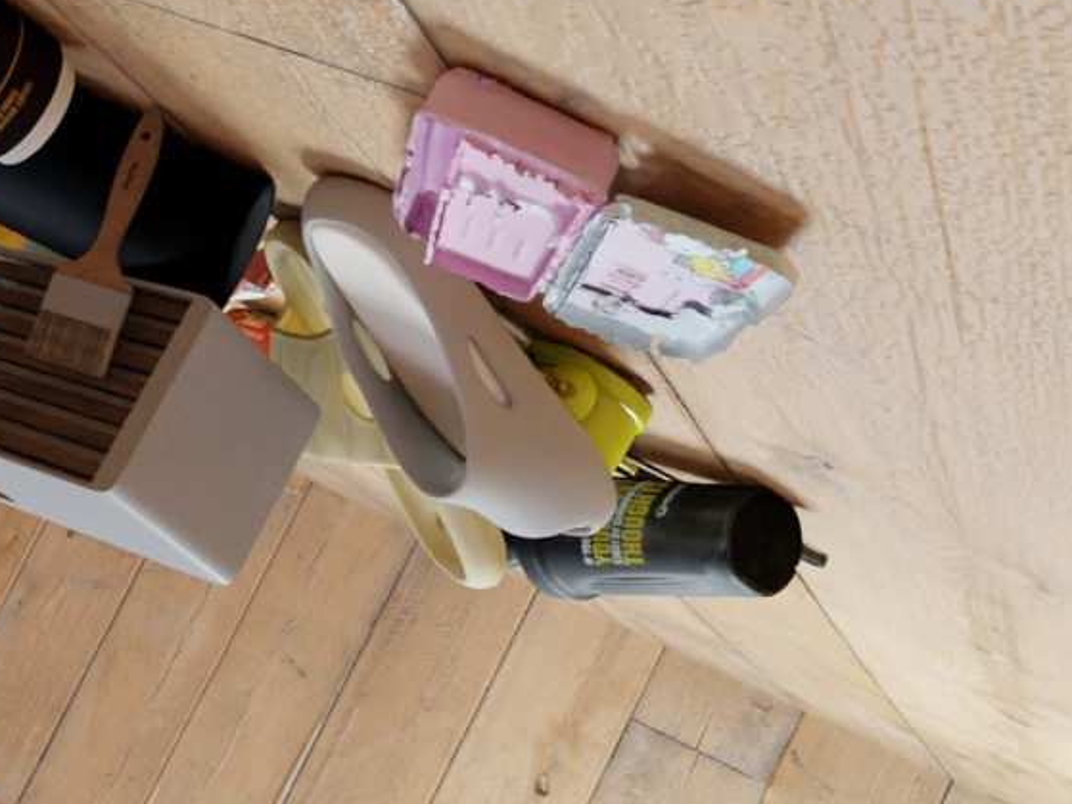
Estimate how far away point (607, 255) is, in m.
0.683
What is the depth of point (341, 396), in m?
1.008
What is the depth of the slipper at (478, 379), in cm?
92.1
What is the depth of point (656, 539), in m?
1.150
